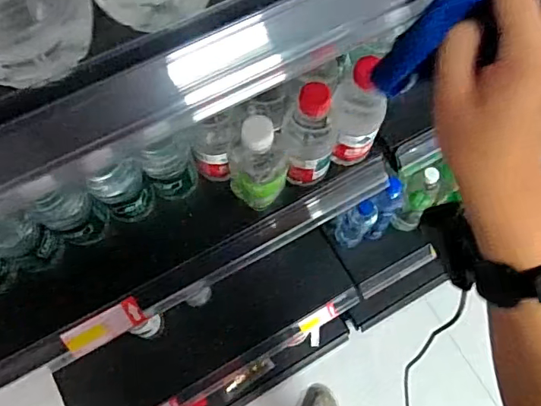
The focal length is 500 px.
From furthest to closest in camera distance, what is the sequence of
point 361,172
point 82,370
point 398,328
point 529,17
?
point 398,328
point 82,370
point 361,172
point 529,17

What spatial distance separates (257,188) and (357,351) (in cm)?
103.3

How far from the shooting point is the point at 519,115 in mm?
280

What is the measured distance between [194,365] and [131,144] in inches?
27.94

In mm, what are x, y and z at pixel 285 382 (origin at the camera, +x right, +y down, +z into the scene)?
(43, 525, 1463)

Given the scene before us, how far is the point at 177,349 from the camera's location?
1.092 m

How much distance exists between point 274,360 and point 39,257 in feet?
3.215

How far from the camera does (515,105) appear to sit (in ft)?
0.907

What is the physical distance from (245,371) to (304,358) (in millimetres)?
172

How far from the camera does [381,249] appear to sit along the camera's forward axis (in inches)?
45.04

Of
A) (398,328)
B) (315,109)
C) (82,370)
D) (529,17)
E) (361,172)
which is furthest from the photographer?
(398,328)

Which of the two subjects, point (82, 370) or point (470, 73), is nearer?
point (470, 73)

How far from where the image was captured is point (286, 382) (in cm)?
146.2

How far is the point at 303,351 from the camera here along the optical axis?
142.7 centimetres

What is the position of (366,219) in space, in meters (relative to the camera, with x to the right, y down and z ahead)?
(0.199, 0.034, 1.034)

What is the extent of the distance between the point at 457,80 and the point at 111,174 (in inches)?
14.91

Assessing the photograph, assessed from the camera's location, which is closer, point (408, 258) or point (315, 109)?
point (315, 109)

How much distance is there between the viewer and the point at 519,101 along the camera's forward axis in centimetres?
27.5

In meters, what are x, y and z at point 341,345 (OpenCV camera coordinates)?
(0.207, 0.415, 1.452)

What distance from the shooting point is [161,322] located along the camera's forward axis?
3.533ft

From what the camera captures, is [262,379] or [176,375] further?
[262,379]

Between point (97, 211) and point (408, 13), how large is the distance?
1.328ft

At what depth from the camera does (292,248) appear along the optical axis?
1164 mm
